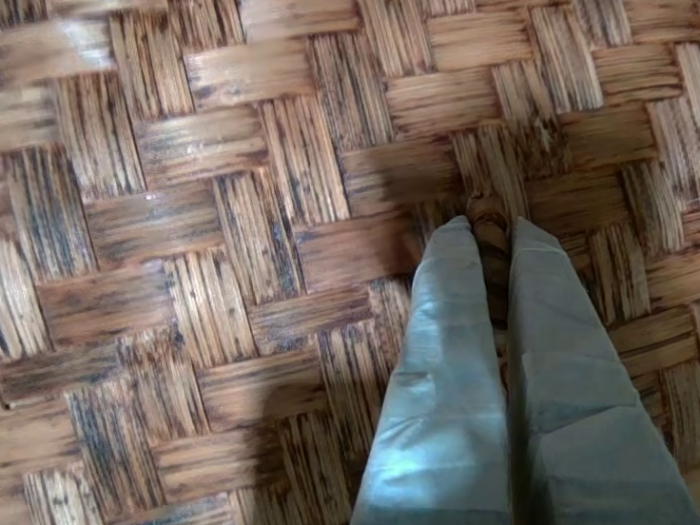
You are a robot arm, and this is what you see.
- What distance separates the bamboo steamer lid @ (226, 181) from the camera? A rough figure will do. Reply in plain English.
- The z-distance from the camera to the bamboo steamer lid @ (226, 181) is 15 centimeters.
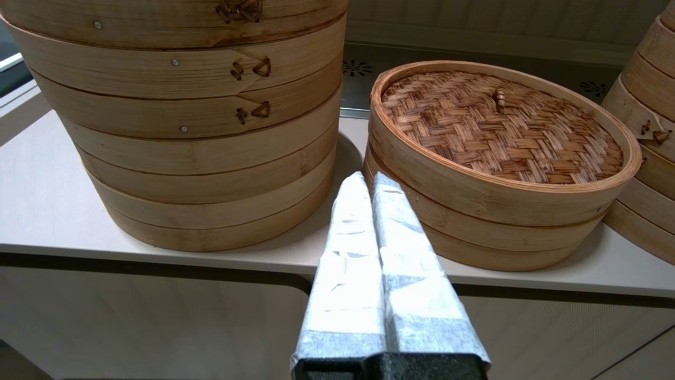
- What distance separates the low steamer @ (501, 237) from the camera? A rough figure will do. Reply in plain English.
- The z-distance from the camera to the low steamer @ (501, 237) is 30 centimeters.
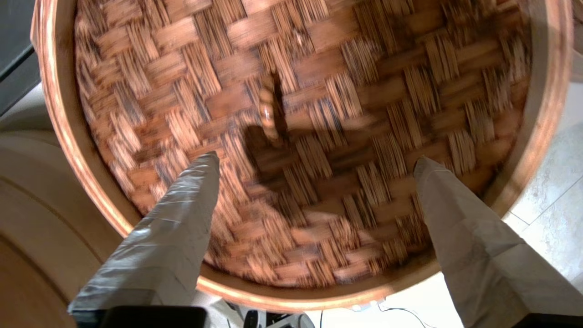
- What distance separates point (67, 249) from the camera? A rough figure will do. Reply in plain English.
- The z-distance from the camera to point (67, 249) is 21 centimeters.
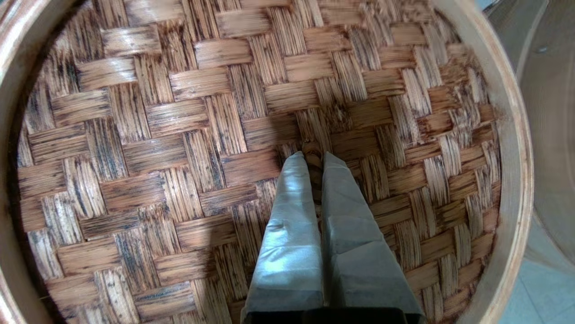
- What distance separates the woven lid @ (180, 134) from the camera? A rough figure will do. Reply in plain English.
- The z-distance from the camera to the woven lid @ (180, 134) is 15 centimeters.
